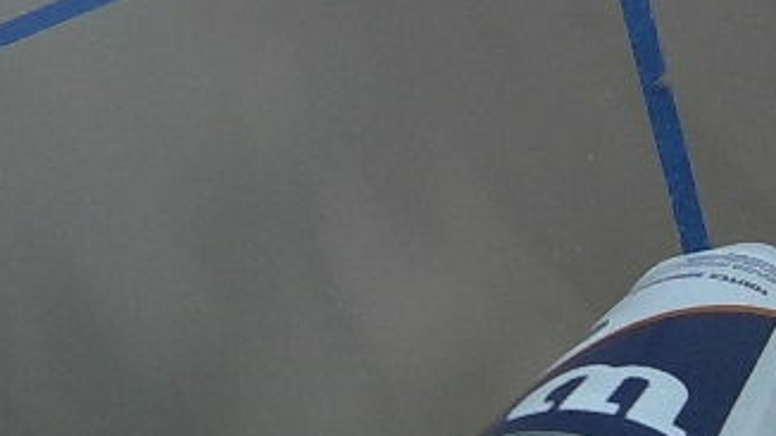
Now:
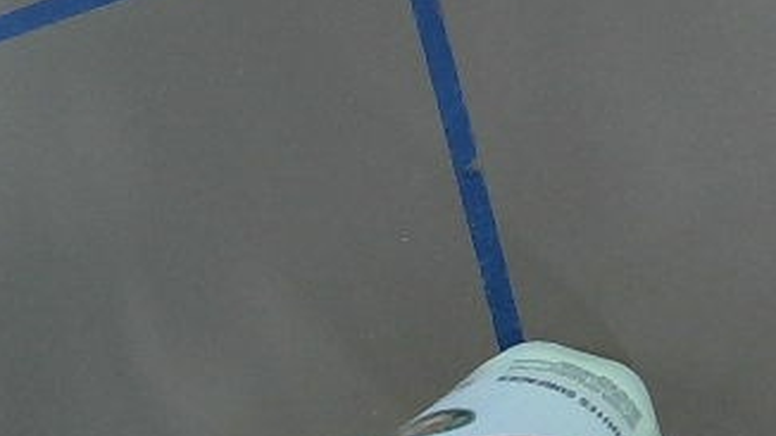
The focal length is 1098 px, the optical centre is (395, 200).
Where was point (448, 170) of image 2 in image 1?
[638, 85]
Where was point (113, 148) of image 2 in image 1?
[307, 68]
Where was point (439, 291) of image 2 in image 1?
[628, 207]
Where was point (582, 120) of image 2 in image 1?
out of view
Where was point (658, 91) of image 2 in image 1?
out of view
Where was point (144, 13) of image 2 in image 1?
out of view
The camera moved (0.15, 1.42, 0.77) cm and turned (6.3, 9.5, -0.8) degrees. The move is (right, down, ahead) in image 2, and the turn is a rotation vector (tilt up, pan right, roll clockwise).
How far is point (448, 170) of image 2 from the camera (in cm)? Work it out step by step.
Match in image 1: (638, 85)
Lens distortion: small
With the camera's turn undone = (638, 85) rotated by (-6.3, -9.5, 0.8) degrees = (452, 210)
Shift in y = 210 − 170 = 40 px
Pixels from centre = 210 − 200 = 10 px
Depth = (focal length × move down − pixels from centre × move ahead) ÷ shift = (1098 × 1.42 − 10 × 0.77) ÷ 40 = (1559.16 − 7.7) ÷ 40 = 1551.46 ÷ 40 = 38.8 cm
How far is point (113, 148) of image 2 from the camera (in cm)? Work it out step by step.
Match in image 1: (307, 68)
Lens distortion: small
With the camera's turn undone = (307, 68) rotated by (-6.3, -9.5, 0.8) degrees = (122, 185)
Shift in y = 185 − 148 = 37 px
Pixels from centre = 185 − 200 = -15 px
Depth = (focal length × move down − pixels from centre × move ahead) ÷ shift = (1098 × 1.42 − (-15) × 0.77) ÷ 37 = (1559.16 − (-11.55)) ÷ 37 = 1570.71 ÷ 37 = 42.5 cm
